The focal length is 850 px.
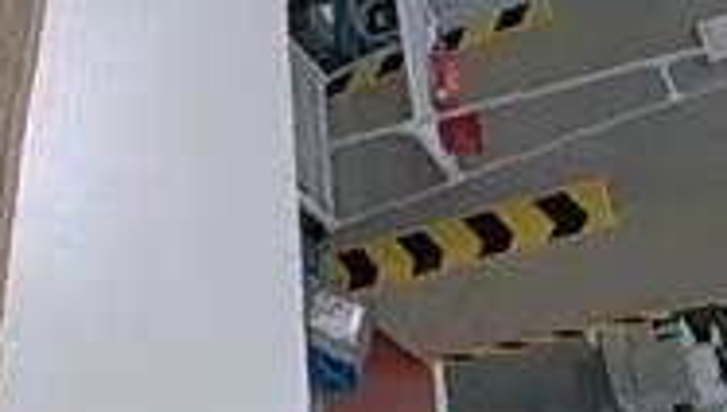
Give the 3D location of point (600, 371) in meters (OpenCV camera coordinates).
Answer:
(1.669, 1.187, 6.428)

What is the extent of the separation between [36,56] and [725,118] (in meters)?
2.030

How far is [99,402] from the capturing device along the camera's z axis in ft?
1.030

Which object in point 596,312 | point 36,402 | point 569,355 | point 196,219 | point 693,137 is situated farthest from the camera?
point 569,355

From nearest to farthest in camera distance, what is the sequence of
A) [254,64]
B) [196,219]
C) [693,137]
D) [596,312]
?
[196,219], [254,64], [693,137], [596,312]

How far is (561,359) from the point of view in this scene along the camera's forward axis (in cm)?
536.4

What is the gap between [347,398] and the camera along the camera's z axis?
8.200 ft

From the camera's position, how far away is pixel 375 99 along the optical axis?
2595 mm

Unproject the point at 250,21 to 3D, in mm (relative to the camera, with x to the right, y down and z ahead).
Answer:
(-73, -118, 530)

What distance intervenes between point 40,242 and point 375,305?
2.296 m

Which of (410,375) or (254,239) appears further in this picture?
(410,375)

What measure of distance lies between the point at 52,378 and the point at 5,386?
0.023m

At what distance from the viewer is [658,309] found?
2.710 meters

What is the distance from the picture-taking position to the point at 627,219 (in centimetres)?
221.3

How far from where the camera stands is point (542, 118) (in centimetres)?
230.0

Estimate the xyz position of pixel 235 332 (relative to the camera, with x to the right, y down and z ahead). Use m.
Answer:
(-0.064, 0.062, 0.410)

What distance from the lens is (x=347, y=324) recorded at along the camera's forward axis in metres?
2.191

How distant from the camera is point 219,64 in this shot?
476 millimetres

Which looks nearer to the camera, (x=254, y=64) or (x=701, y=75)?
(x=254, y=64)

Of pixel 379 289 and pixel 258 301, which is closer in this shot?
pixel 258 301

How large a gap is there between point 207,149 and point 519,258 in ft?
6.589

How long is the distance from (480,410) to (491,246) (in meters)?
1.541

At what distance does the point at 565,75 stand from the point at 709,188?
475 millimetres
